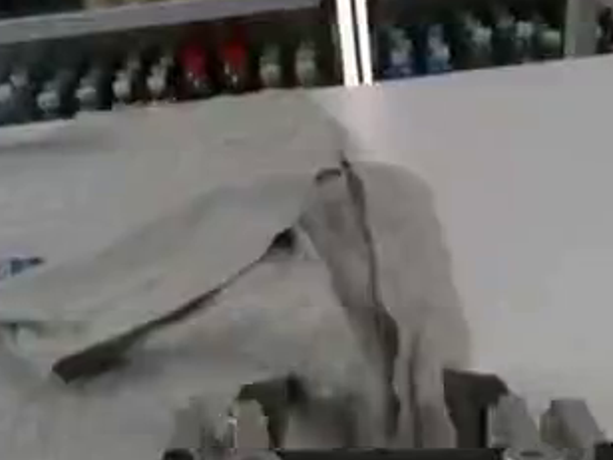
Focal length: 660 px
Quick sanity check: the spot at pixel (610, 88) more than 300 millimetres out from the camera? Reply YES or NO.
YES.
I'd like the distance from the camera to the spot at pixel (604, 142). (Unit: mm) Leave out the unit.
402
I need to know which of the spot at pixel (10, 315) and the spot at pixel (54, 411) is farther from the camera.
spot at pixel (10, 315)
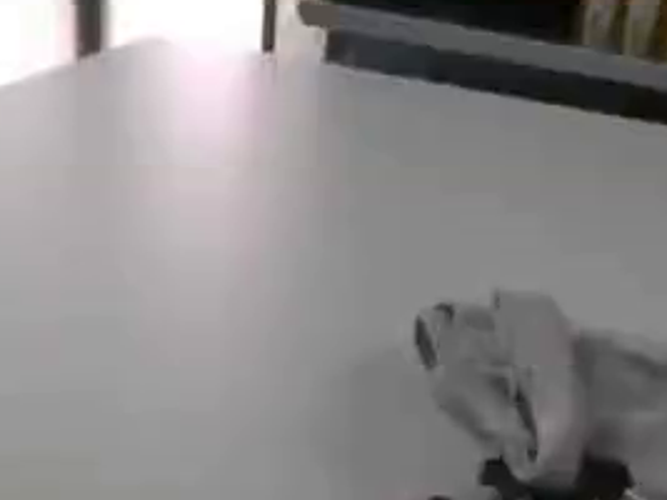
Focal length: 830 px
Quick sanity check: the spot at pixel (395, 413) more than 630 millimetres out from the camera? Reply YES or NO.
NO.
I'd like the distance from the camera to the spot at pixel (168, 408). (Unit: mm) Leave out the unit.
248
I need to know which of the spot at pixel (443, 431) and the spot at pixel (51, 31) is farther from the camera.
spot at pixel (51, 31)
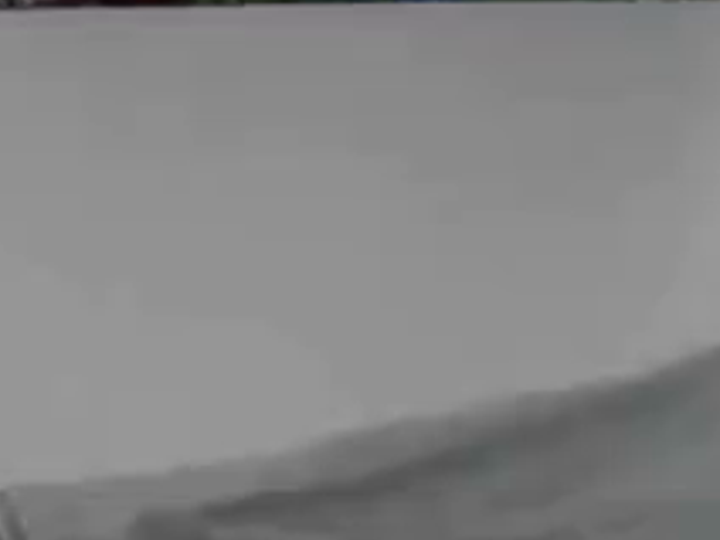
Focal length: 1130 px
Quick sanity check: the spot at pixel (592, 188) more than 400 millimetres out from the camera? Reply YES or NO.
YES.
I'd like the distance from the camera to the spot at pixel (242, 123). (Unit: mm) Leave out the unit.
552
I need to know which of the spot at pixel (460, 212) and the spot at pixel (205, 422) is farther from the camera.
spot at pixel (460, 212)
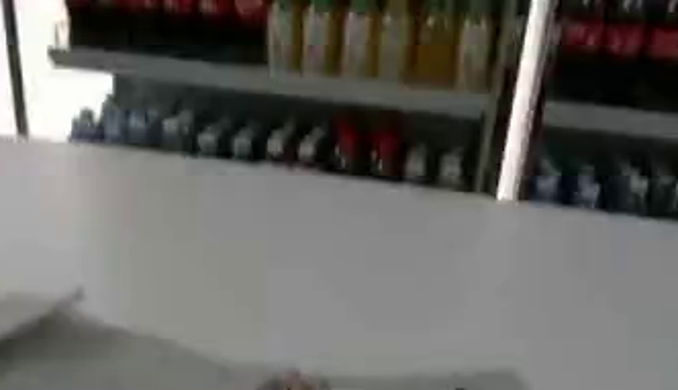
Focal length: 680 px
Quick sanity check: the spot at pixel (33, 96) more than 2800 millimetres out from the camera? Reply YES or NO.
NO.
I'd like the distance from the camera to the spot at pixel (458, 19). (Unit: mm) Leave out the unit.
1281
I need to know which of the spot at pixel (15, 231) and the spot at pixel (350, 366) is farther from the camera.
spot at pixel (15, 231)
